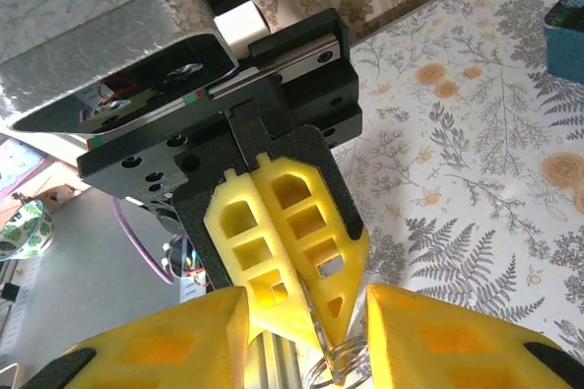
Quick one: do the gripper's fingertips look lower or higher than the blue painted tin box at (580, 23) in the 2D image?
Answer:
The gripper's fingertips are lower in the 2D image.
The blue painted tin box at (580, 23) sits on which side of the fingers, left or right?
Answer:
Right, no doubt.
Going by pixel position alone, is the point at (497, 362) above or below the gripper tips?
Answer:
In the image, the point at (497, 362) is below the gripper tips.
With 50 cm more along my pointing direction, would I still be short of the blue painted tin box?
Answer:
No
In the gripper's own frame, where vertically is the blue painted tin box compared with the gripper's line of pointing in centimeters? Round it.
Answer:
3 cm up.
